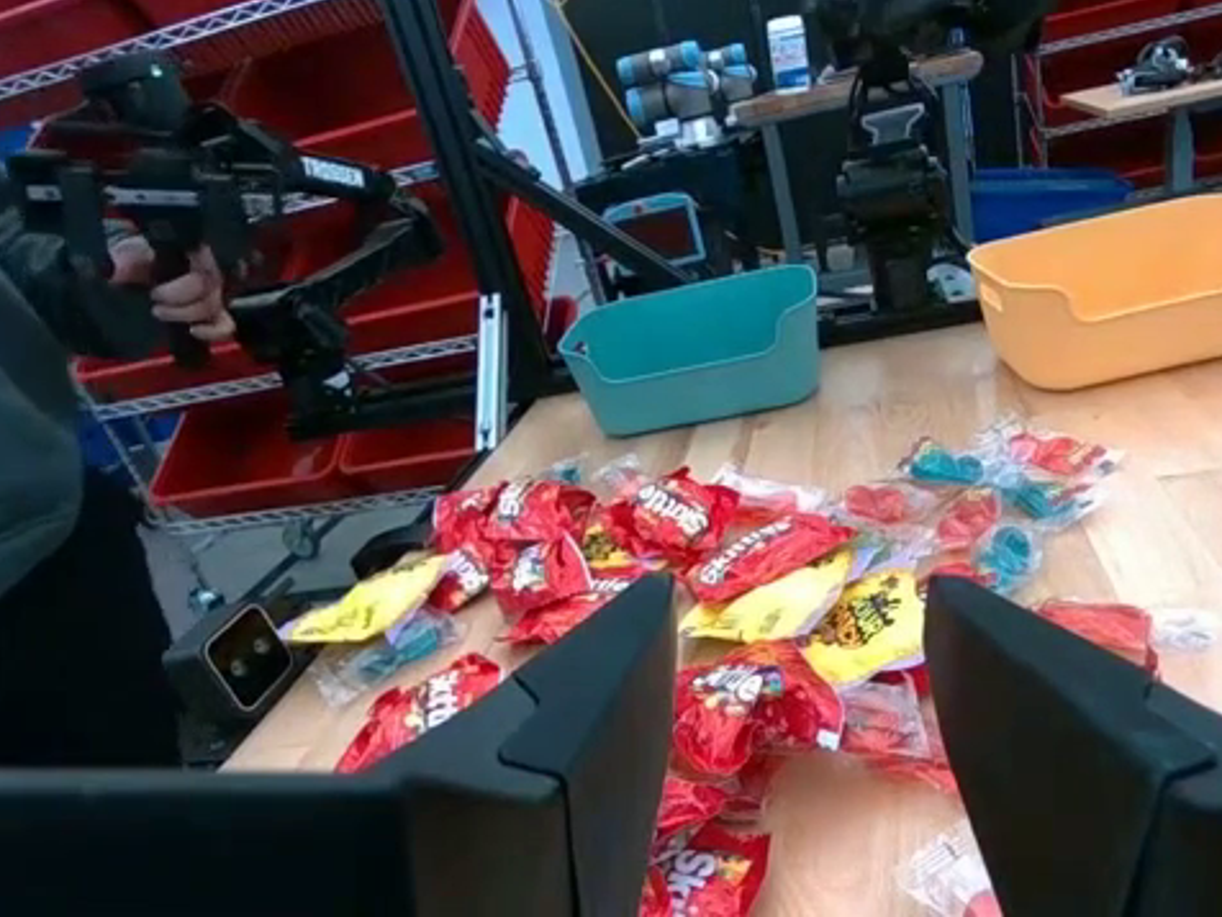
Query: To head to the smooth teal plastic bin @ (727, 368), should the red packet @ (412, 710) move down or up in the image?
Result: Up
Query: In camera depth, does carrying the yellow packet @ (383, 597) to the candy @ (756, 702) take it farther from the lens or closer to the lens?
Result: Closer
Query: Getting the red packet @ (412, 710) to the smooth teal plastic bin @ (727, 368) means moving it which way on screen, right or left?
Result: Right
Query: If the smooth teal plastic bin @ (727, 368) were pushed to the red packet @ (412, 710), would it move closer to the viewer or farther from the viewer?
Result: Closer
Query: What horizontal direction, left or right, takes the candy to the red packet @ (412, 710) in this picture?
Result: Left
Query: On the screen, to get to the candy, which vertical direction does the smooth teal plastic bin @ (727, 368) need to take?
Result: Down
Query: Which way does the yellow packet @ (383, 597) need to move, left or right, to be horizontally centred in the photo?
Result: Right
